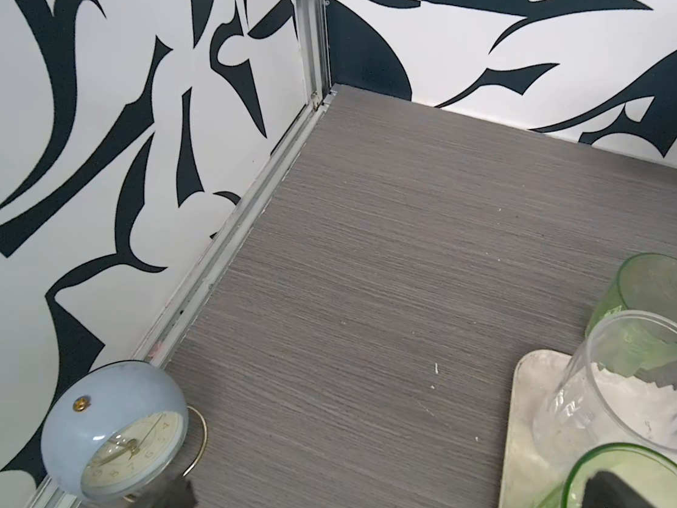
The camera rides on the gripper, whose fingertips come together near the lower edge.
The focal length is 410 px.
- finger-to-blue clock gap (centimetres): 25.0
